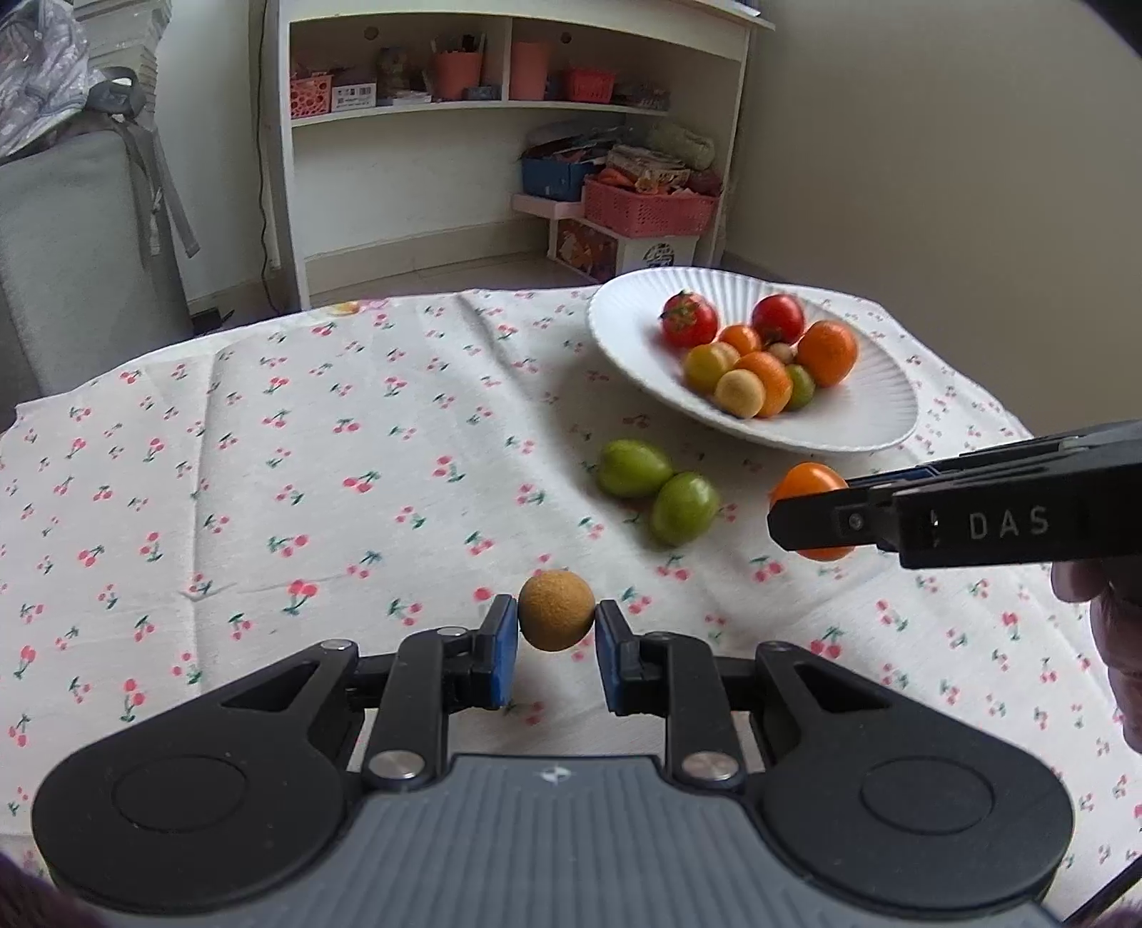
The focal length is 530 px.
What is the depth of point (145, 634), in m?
0.17
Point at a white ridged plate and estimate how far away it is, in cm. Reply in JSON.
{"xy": [870, 410], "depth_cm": 27.7}
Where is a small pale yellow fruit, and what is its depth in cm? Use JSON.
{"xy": [557, 600], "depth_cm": 14.9}
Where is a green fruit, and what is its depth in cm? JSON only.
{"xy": [632, 468], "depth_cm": 23.7}
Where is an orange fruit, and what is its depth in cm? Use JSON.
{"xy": [826, 349], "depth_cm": 28.5}
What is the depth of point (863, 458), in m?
0.28
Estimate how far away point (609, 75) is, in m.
0.98
